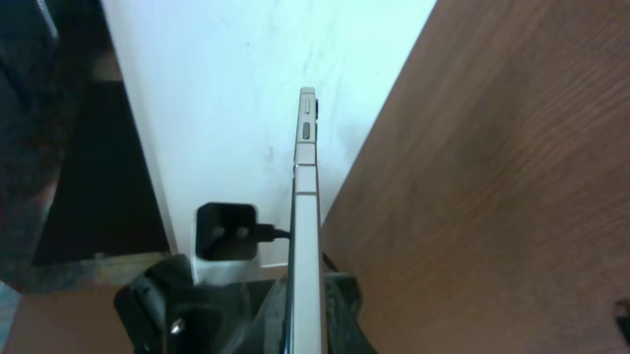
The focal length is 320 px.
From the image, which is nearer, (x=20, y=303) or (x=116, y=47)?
(x=116, y=47)

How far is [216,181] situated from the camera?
2.062 ft

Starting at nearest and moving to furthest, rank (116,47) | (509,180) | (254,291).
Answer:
(254,291) → (509,180) → (116,47)

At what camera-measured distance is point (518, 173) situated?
301 mm

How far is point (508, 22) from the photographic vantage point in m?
0.310

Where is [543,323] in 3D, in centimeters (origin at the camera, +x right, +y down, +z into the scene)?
(20.2, 12.9, 27.6)

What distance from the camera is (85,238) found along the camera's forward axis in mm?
939

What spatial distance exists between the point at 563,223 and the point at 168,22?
17.81 inches

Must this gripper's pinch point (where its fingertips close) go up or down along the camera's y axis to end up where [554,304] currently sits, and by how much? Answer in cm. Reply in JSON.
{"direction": "down", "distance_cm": 7.4}

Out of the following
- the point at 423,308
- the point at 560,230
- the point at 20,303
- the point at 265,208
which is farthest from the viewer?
the point at 20,303

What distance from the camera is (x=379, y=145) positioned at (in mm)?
557

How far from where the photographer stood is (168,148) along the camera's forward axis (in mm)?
541

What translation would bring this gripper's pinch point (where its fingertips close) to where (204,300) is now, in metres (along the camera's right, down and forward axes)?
(-0.059, 0.034, 0.081)

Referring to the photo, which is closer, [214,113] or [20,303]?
[214,113]

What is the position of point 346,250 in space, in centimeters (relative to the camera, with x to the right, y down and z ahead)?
(7.5, 16.1, 69.0)

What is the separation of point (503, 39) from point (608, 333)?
267 mm

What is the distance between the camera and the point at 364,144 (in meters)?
0.611

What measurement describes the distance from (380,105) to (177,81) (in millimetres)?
318

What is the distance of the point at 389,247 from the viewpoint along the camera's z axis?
52.5 cm

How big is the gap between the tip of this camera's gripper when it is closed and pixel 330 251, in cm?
71.4

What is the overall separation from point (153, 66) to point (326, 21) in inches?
9.19

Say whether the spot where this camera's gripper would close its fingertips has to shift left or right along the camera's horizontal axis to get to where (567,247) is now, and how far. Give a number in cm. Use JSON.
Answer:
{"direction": "right", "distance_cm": 20.9}

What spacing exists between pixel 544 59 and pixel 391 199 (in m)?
0.289

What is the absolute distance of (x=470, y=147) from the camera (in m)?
0.359

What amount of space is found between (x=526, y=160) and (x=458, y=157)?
8.7 centimetres

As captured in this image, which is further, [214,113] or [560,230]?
[214,113]

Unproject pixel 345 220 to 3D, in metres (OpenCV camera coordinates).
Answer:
(0.072, 0.099, 0.703)
